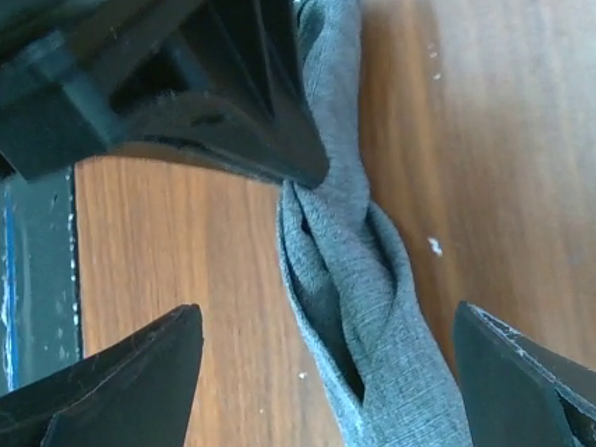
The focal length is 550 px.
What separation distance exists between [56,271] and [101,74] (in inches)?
12.02

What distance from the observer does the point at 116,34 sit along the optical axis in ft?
0.288

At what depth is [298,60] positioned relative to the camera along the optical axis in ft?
0.569

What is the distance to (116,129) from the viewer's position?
8.5cm

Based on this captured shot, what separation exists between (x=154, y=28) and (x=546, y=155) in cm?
16.7

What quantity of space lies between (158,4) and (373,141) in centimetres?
16.3

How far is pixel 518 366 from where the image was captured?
97mm

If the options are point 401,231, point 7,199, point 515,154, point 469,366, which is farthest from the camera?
point 7,199

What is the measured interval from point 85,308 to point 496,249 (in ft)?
0.815

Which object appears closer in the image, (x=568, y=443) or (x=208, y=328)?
(x=568, y=443)

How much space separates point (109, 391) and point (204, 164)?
0.083 metres

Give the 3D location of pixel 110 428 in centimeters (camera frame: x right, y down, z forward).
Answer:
(-3.0, 3.3, 8.9)

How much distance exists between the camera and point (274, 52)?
17.0 cm

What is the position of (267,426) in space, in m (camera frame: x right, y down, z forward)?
(-0.015, 0.100, 0.267)

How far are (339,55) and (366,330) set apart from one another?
0.099m

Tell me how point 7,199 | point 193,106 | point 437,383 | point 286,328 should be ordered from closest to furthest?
point 193,106 < point 437,383 < point 286,328 < point 7,199

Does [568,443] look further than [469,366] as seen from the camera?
No

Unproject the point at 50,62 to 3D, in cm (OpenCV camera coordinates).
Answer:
(-3.4, -2.2, 7.8)

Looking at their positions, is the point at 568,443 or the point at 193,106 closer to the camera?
the point at 568,443

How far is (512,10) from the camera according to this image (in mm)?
223

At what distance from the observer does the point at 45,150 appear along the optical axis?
0.289ft

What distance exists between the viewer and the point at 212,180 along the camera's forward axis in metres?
0.298

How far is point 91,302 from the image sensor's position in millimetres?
341
